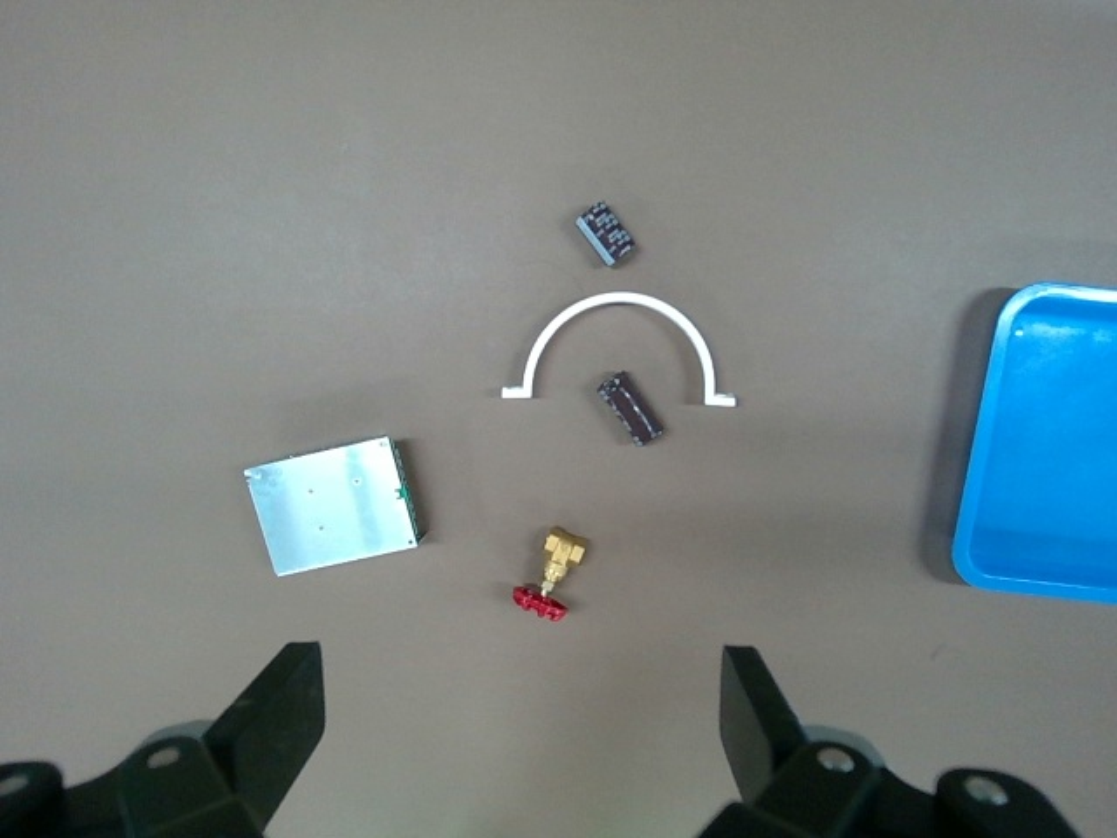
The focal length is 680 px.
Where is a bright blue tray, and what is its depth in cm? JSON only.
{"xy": [1037, 519], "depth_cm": 60.1}
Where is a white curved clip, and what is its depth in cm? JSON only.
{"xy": [618, 297], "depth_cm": 56.4}
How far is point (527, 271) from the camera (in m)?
0.581
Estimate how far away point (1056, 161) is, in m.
0.560
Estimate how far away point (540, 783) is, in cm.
65.0
